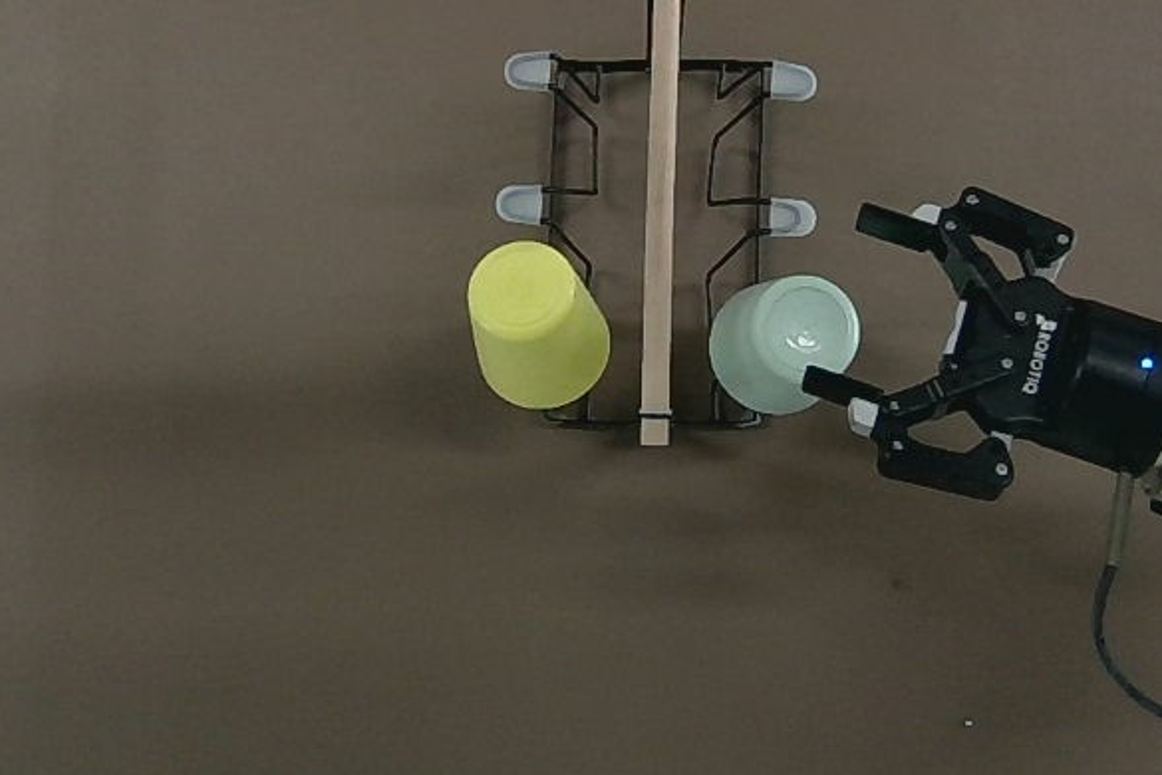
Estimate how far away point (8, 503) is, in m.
0.83
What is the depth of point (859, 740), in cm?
81.9
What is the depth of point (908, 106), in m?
0.87
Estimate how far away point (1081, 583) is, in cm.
83.6
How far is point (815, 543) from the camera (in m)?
0.84
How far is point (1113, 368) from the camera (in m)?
0.62
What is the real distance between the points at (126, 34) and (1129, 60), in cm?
64.6
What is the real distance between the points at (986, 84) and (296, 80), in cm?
44.2
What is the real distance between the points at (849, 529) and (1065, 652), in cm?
15.0
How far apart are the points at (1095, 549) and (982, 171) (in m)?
0.25
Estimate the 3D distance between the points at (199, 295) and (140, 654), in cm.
22.1
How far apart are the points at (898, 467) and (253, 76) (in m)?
0.49
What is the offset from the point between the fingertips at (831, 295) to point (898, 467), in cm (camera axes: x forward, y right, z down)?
-2.9, 2.8, 8.1
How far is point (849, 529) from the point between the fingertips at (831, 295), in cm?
22.5
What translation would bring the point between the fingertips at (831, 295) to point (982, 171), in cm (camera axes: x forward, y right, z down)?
19.0, 12.2, -7.0
